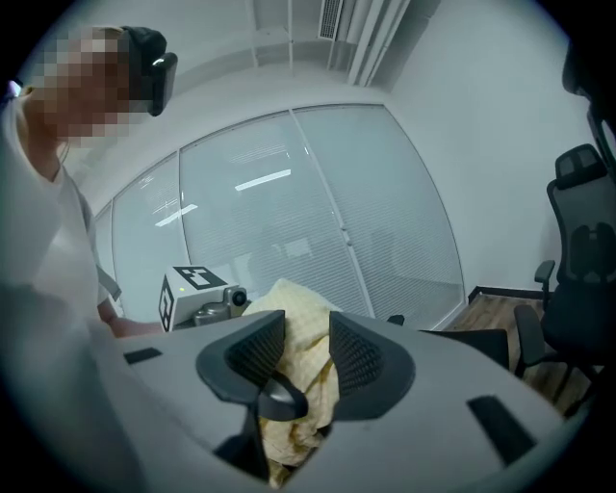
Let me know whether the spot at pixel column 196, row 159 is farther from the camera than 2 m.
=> Nope.
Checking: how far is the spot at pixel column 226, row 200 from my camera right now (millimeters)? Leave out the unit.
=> 943
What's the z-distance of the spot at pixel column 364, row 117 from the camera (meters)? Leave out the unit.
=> 1.118
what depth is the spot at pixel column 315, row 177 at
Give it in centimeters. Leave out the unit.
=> 100.1
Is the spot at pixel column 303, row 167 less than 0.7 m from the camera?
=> Nope.
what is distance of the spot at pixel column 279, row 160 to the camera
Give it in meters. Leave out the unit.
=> 1.003
